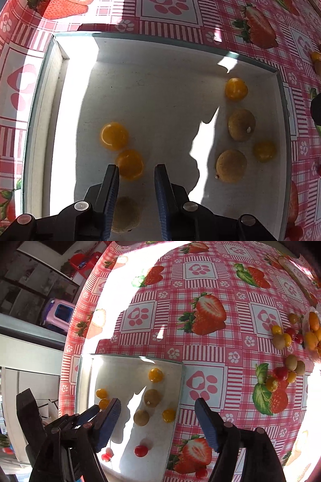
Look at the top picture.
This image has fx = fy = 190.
Operator: camera to the white tray seen at column 43, row 102 distance pls
Robot: approx. 127 mm
Operator: How far into the scene is the tan round fruit seen at column 127, row 214, counting from the camera?
Robot: approx. 115 mm
Operator: need width of the yellow fruits seen at column 115, row 135
Robot: approx. 22 mm
Operator: How far does the camera sit from the yellow fruits seen at column 115, row 135?
Robot: approx. 132 mm
